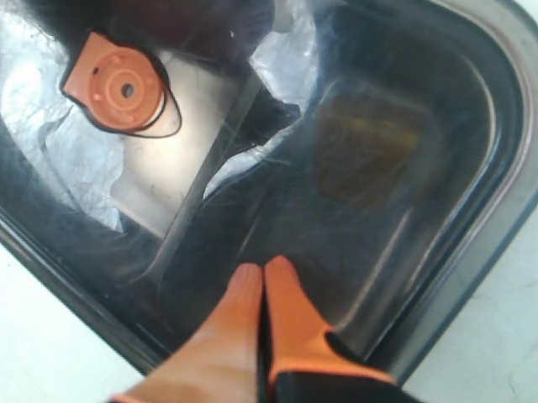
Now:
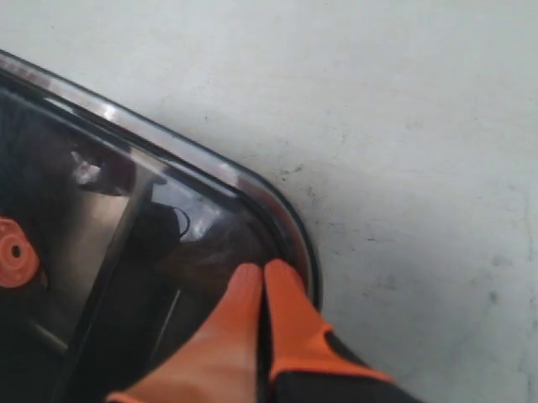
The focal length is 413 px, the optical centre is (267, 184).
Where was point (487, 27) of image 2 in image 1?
out of view
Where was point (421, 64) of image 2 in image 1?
out of view
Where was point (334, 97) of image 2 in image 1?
out of view
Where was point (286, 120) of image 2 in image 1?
out of view
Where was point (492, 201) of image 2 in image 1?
out of view
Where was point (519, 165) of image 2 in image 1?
out of view
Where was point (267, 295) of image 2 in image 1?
on the gripper
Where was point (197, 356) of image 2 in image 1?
on the gripper
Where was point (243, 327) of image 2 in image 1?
on the gripper
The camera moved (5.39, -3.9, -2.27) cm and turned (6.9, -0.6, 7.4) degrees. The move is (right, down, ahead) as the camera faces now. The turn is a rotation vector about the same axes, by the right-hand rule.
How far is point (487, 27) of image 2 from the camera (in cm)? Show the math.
In image 1: out of view, so can't triangulate
Estimated depth ≈ 18.3 cm
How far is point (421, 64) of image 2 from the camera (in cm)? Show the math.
In image 1: out of view, so can't triangulate
Estimated depth ≈ 19.0 cm
